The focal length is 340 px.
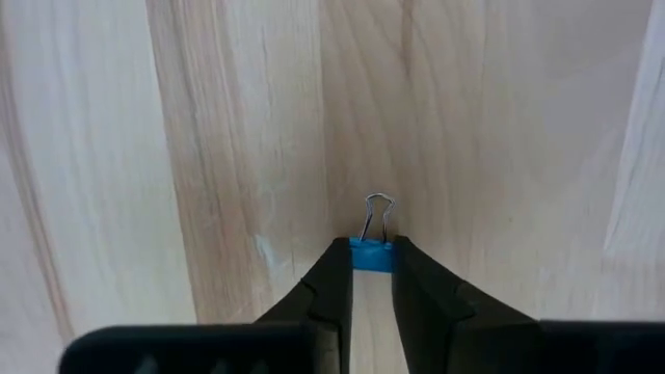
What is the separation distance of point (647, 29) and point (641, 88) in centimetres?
1.5

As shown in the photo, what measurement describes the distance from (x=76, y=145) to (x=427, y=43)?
0.101m

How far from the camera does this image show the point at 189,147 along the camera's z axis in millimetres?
94

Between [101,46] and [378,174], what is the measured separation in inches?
3.19

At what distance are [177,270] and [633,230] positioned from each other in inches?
5.77

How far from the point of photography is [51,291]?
105 mm

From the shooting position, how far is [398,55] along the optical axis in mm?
90

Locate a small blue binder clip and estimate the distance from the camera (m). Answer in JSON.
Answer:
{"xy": [371, 252], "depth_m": 0.101}

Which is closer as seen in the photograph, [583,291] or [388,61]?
[388,61]

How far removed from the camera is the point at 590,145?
3.90 inches

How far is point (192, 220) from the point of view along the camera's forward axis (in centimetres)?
10.0

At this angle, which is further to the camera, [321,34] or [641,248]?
[641,248]

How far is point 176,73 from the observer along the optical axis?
8.9 cm

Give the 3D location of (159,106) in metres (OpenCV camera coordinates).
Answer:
(-0.048, -0.023, 0.091)

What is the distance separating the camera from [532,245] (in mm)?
108

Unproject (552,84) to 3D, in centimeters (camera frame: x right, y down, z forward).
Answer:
(6.1, -3.0, 9.4)

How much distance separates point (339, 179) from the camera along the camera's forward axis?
9.9 cm
